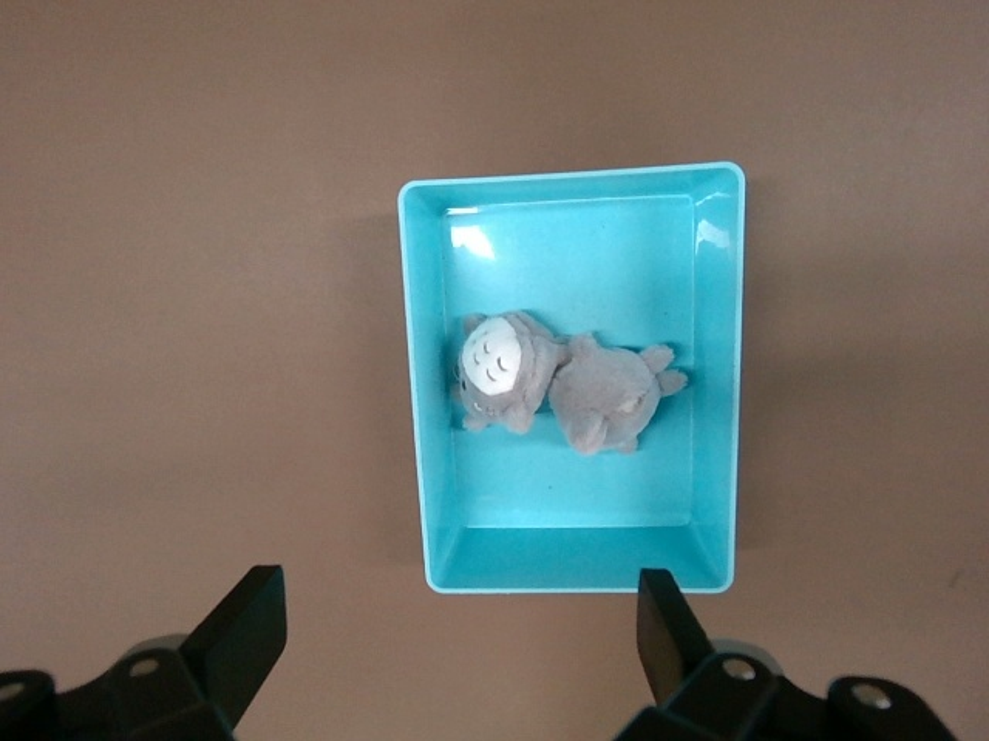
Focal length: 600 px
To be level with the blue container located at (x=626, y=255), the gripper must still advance 37 cm.
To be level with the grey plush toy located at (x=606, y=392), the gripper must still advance 31 cm.
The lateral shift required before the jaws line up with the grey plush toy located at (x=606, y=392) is 9 cm right.
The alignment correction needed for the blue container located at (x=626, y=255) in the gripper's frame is 12 cm right and 14 cm up.
